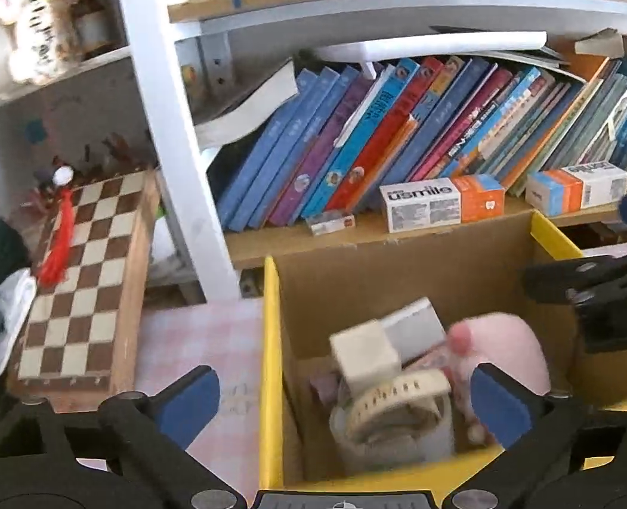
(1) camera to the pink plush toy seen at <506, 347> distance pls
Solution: 28.4 centimetres
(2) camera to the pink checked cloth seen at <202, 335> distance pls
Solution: 46.8 centimetres
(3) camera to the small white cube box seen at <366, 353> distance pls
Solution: 30.2 centimetres
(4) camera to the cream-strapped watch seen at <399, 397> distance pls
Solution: 25.1 centimetres
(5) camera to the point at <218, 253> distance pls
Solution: 49.0 centimetres
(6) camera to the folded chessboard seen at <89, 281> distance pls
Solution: 42.4 centimetres
